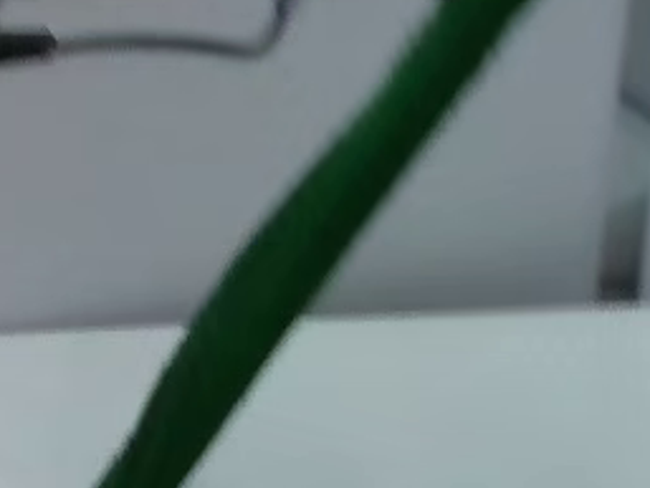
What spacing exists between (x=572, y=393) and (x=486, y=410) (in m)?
0.05

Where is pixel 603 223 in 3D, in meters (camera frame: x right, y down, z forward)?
(0.154, -0.011, 0.857)

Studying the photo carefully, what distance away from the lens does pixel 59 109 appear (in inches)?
30.08

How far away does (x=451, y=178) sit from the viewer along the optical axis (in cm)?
82.7

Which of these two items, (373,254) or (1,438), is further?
(373,254)

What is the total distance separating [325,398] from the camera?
27.81 inches

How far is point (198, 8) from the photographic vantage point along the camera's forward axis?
2.527ft

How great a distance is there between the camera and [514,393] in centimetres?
71.5

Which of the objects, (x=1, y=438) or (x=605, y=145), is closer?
(x=1, y=438)

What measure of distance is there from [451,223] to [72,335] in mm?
214

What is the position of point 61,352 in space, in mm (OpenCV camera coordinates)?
(-129, 53, 747)

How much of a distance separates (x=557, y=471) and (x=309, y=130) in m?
0.24

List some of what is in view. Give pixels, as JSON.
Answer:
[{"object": "taut handle", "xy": [284, 292]}]

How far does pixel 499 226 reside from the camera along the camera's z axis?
84.1 centimetres

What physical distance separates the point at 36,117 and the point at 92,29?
0.169 feet

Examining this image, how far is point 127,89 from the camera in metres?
0.77

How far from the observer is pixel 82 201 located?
779 mm
